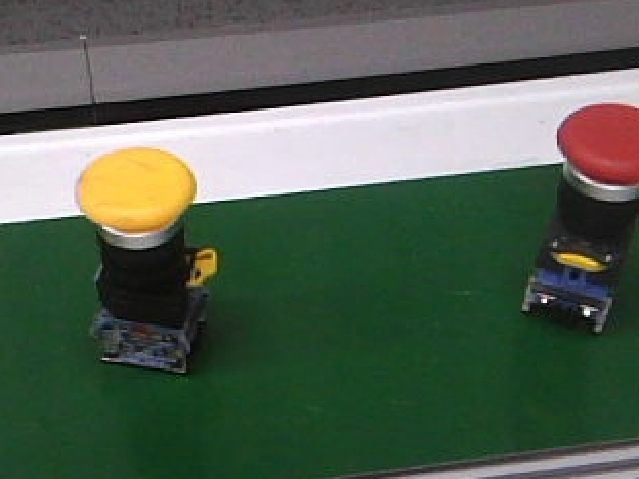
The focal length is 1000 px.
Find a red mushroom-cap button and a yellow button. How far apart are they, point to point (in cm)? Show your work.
Red mushroom-cap button: pixel (615, 146), depth ~ 32.7 cm
Yellow button: pixel (138, 189), depth ~ 31.1 cm
Difference in the image plane ~ 15.4 cm
Depth difference = 32.7 - 31.1 = 1.6 cm
Straight-line distance = sqrt(difference in the image plane**2 + depth difference**2) = sqrt(15.4**2 + 1.6**2) = 15.5 cm
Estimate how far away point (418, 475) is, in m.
0.330
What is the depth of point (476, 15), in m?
0.564
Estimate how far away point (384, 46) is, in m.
0.579
